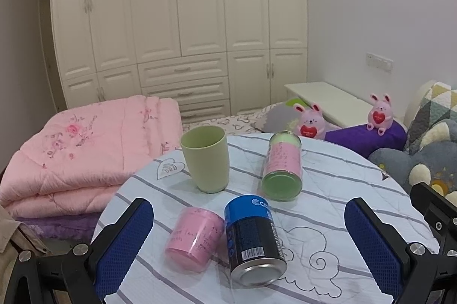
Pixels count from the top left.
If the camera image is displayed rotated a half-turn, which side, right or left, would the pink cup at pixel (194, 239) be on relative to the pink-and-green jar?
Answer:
right
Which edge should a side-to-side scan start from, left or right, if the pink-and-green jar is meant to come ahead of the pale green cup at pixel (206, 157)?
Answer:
right
